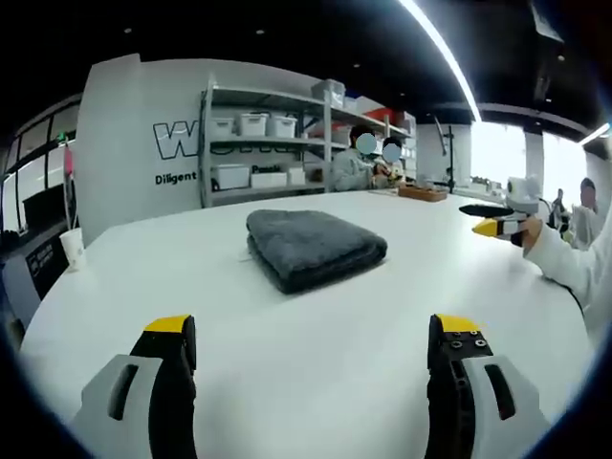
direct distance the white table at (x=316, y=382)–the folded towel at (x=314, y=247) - 17 cm.
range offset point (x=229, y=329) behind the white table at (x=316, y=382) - 5 cm.
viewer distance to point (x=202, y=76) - 177 cm.
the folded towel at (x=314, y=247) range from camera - 26 cm.
